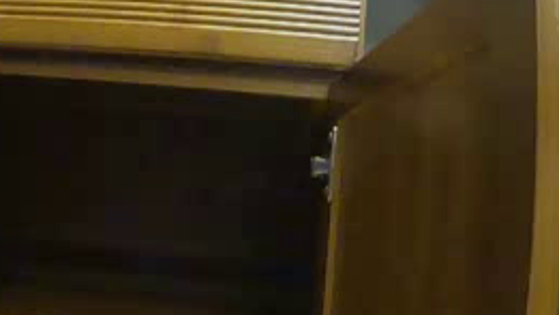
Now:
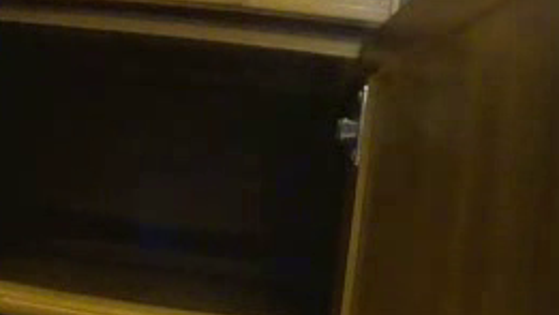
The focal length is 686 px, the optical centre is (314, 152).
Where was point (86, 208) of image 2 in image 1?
[74, 239]
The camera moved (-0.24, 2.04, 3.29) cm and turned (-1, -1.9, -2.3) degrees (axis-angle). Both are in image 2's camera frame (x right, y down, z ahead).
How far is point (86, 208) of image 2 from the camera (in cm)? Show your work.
Same point in image 1: (74, 239)
Lens distortion: too large to triangulate
Depth ≈ 77.8 cm
